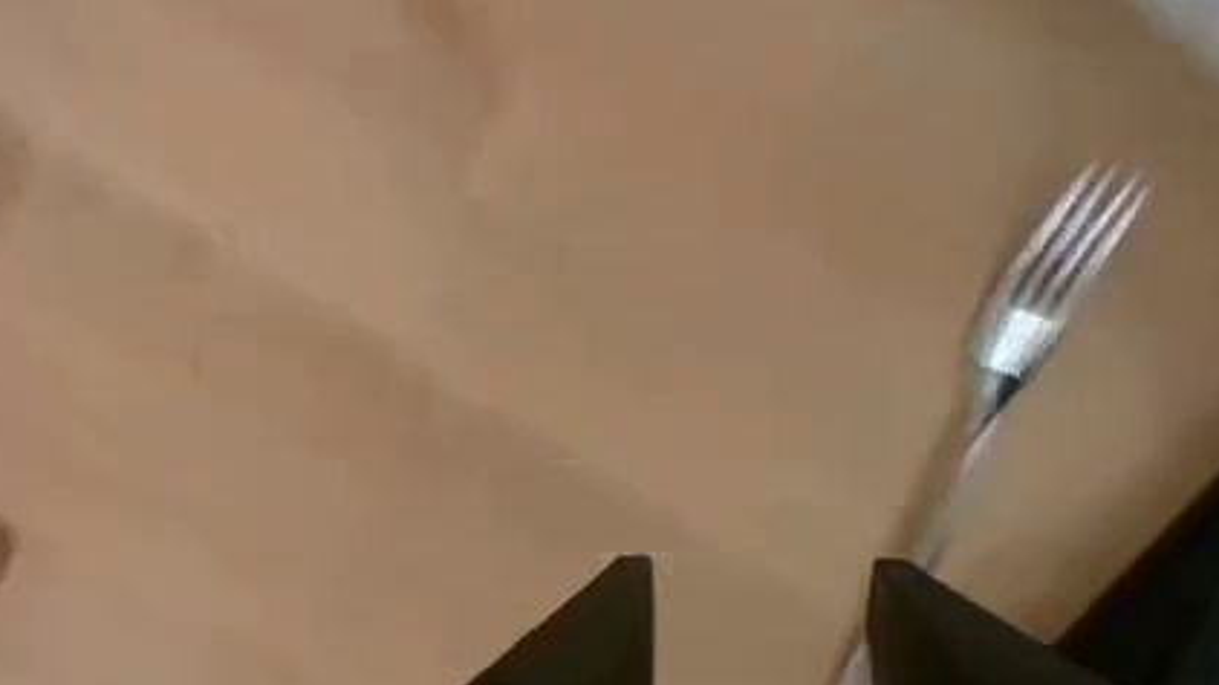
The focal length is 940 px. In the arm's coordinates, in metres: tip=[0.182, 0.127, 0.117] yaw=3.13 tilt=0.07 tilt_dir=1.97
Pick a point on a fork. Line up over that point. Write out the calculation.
Fork: pixel (1061, 261)
Going straight down, the gripper lands at: (712, 297)
Error right in the image ≈ 0.083 m
Error up in the image ≈ 0.008 m
Image right, in the arm's axes = (cos(yaw), sin(yaw)) = (cos(3.13), sin(3.13)) = (-1.000, 0.012)
Image up, in the arm's axes = (-sin(yaw), cos(yaw)) = (-0.012, -1.000)
Move = error right × image right + error up × image up = 0.083 × (-1.000, 0.012) + 0.008 × (-0.012, -1.000) = (-0.083, -0.007) m
Target = tip + move = (0.182, 0.127) + (-0.083, -0.007) = (0.099, 0.120) m
Length of the move = √((-0.083)² + (-0.007)²) = 0.083 m
Lined up already (within 0.02 m)? 0.083 ≥ 0.02, so no
